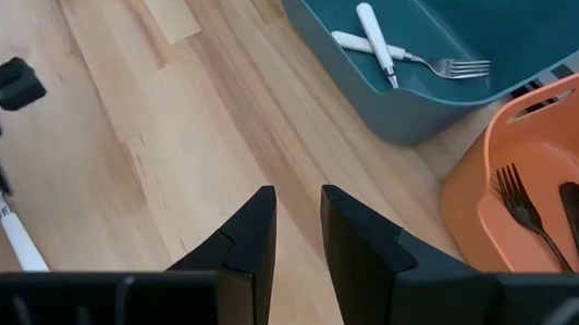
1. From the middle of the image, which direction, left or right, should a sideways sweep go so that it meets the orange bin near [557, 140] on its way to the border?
right
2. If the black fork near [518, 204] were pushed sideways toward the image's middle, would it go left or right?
left
